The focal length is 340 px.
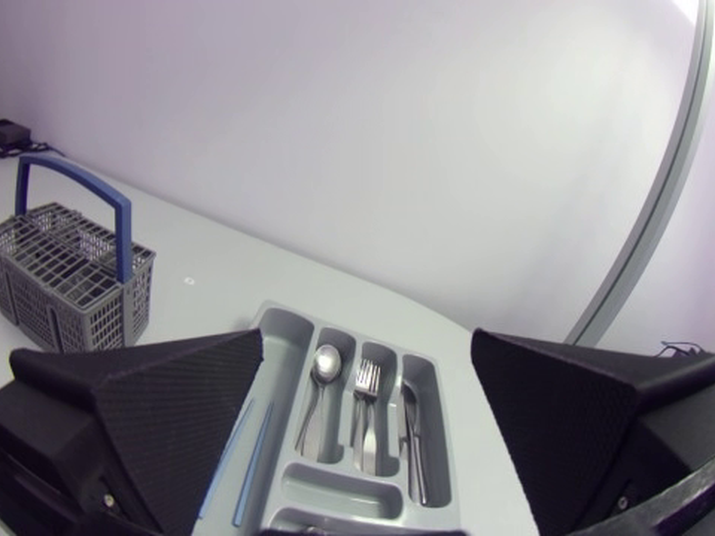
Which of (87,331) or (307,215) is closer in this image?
(87,331)

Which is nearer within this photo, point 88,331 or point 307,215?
point 88,331

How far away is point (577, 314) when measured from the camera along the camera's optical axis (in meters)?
0.862

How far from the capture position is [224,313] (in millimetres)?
514

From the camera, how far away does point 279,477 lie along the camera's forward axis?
10.64 inches

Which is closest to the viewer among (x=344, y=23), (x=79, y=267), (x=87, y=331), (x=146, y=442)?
(x=146, y=442)

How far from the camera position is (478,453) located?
0.435m

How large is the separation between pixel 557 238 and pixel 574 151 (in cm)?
23.3

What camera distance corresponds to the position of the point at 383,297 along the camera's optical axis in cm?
77.4

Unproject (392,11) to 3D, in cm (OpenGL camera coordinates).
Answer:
(7.0, 55.0, -57.1)

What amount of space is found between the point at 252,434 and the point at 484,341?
1.124 feet

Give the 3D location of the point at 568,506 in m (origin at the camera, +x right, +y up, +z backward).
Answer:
(0.043, -0.051, -0.047)

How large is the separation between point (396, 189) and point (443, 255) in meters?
0.198

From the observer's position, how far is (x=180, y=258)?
58.8 cm

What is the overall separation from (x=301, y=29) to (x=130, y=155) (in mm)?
557

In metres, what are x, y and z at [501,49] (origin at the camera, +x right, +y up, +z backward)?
(0.316, 0.482, -0.588)

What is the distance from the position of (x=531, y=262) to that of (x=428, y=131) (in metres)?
0.429

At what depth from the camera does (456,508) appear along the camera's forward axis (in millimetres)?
292

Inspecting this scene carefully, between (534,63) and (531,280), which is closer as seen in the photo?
(534,63)

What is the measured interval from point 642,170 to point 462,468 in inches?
34.82

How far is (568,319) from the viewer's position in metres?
0.870

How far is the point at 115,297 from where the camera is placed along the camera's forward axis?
28.8 centimetres

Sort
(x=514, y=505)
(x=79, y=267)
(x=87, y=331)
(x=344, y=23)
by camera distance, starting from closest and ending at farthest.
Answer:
1. (x=87, y=331)
2. (x=79, y=267)
3. (x=514, y=505)
4. (x=344, y=23)
